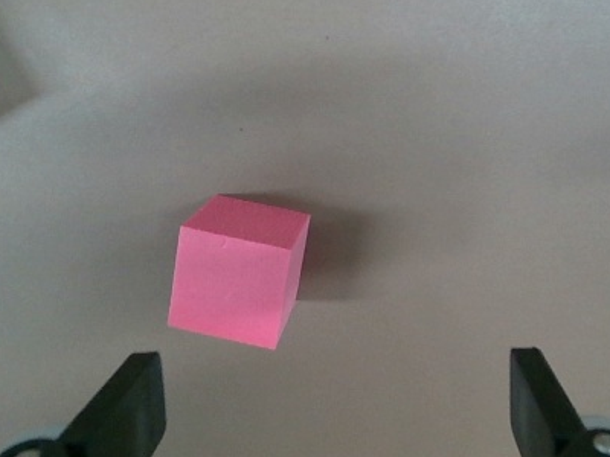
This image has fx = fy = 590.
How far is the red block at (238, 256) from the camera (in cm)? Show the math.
Actual size: about 8.0 cm
Edge pixels: (221, 339), (251, 202)
Size in the image = sqrt((251 - 221)^2 + (339 - 202)^2) = 140 px
Depth = focal length * actual size / size in the image = 590 * 8.0 / 140 = 33.7 cm
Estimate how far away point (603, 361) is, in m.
0.375
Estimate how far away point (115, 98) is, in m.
0.357
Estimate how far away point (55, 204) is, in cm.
37.2
